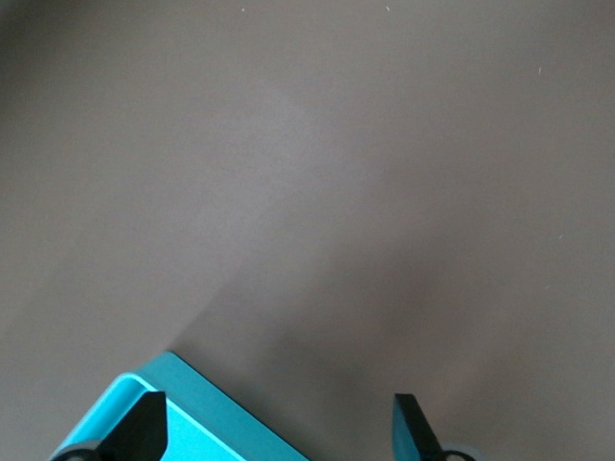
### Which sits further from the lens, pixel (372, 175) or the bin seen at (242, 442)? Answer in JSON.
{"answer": "pixel (372, 175)"}

